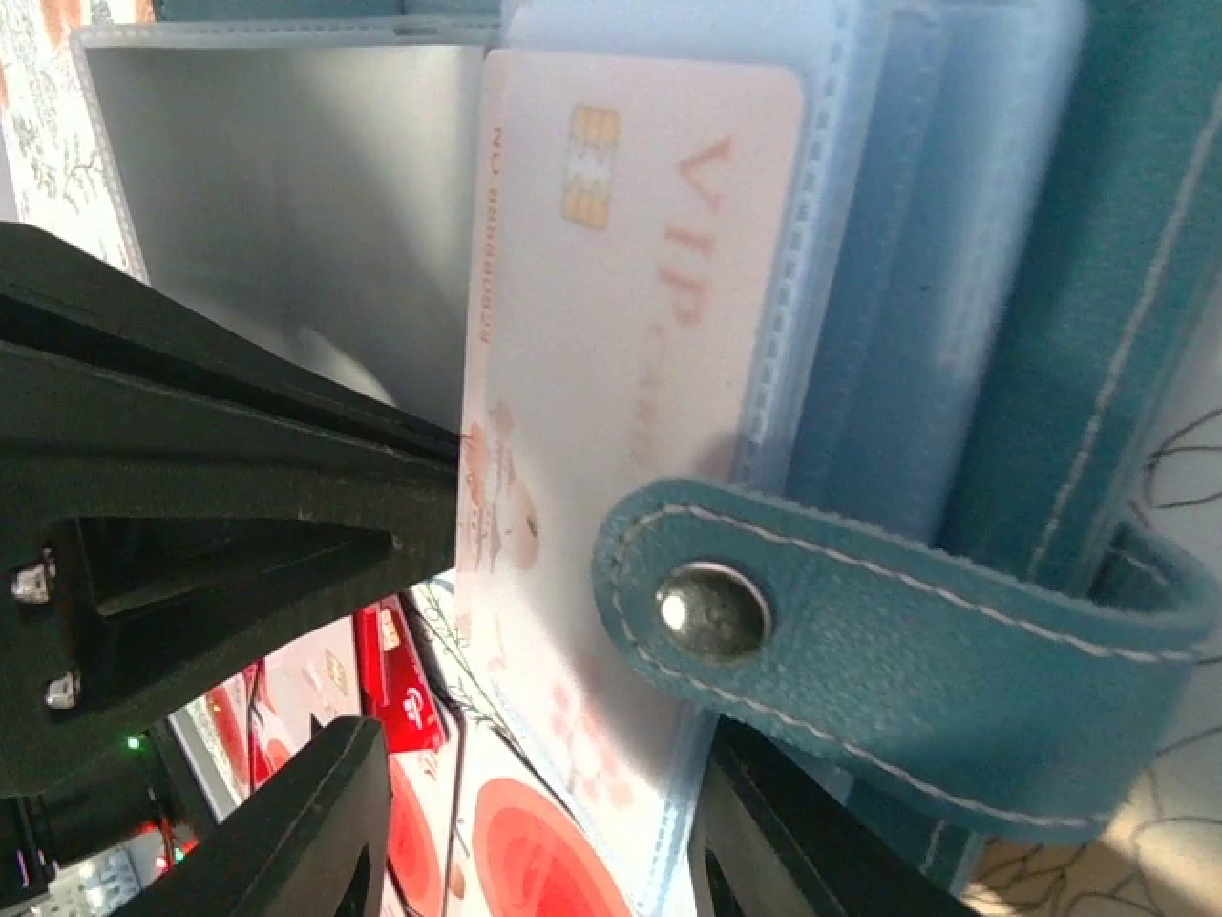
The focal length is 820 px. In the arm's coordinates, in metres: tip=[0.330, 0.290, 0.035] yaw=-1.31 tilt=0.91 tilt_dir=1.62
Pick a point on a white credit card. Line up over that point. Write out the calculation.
White credit card: at (636, 151)
Going straight down, the gripper lands at: (593, 735)
Error right in the image: about 0.009 m
Error up in the image: about 0.066 m
Image right, in the arm's axes = (cos(yaw), sin(yaw)) = (cos(-1.31), sin(-1.31)) = (0.258, -0.966)
Image up, in the arm's axes = (-sin(yaw), cos(yaw)) = (0.966, 0.258)
Move = error right * image right + error up * image up = 0.009 * (0.258, -0.966) + 0.066 * (0.966, 0.258) = (0.066, 0.008) m
Goal = tip + move = (0.330, 0.290) + (0.066, 0.008) = (0.396, 0.298) m
Length of the move = sqrt(0.066^2 + 0.008^2) = 0.066 m
Lined up to begin with (within 0.02 m)? 0.066 >= 0.02, so no
